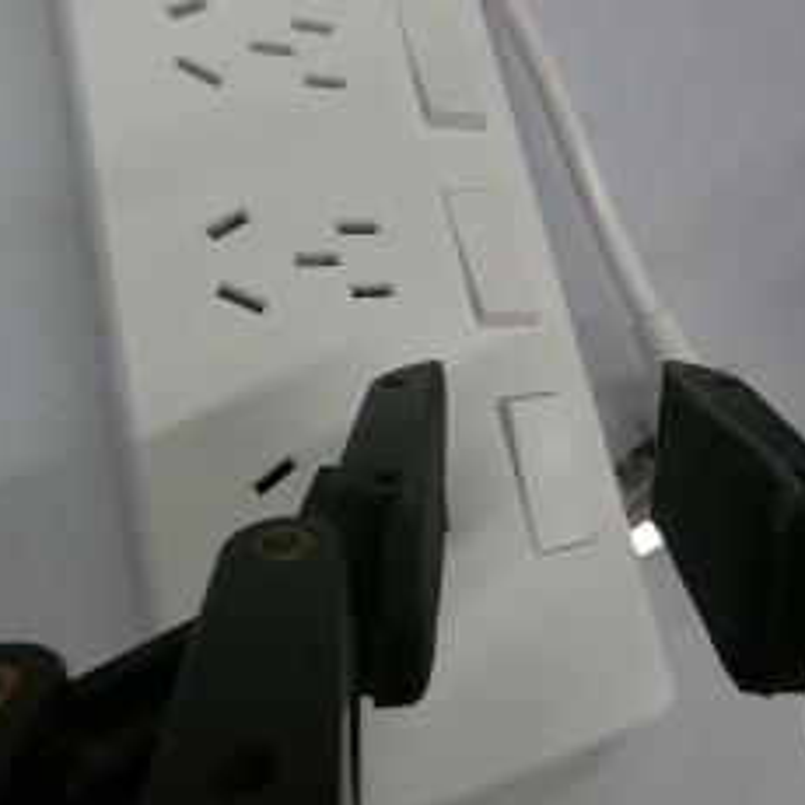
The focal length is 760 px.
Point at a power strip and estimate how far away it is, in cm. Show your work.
Pixel: (323, 243)
Opposite edges: (127, 441), (570, 321)
Size in the image = sqrt((570 - 127)**2 + (441 - 321)**2) = 459 px
Actual size ~ 8.4 cm
Depth = focal length * actual size / size in the image = 760 * 8.4 / 459 = 13.9 cm
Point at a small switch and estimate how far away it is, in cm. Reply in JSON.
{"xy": [446, 92], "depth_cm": 15.4}
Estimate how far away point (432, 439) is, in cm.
9.2
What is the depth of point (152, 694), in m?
0.067
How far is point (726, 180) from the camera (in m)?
0.235
